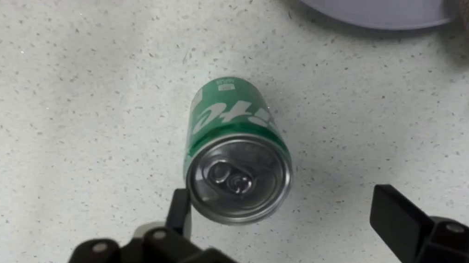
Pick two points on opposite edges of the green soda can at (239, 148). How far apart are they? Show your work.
Actual size ≈ 5.0 cm
Opposite edges: (183, 169), (279, 134)
Size in pixels = √((279 - 183)² + (169 - 134)²) = 102 px
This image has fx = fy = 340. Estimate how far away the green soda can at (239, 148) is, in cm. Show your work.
Depth = focal length · actual size / size in pixels = 340 · 5.0 / 102 = 16.7 cm
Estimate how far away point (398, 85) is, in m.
0.258
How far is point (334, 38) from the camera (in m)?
0.238
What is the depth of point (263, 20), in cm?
22.9
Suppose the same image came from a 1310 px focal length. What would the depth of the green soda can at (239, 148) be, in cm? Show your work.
Depth = focal length · actual size / size in pixels = 1310 · 5.0 / 102 = 64.2 cm
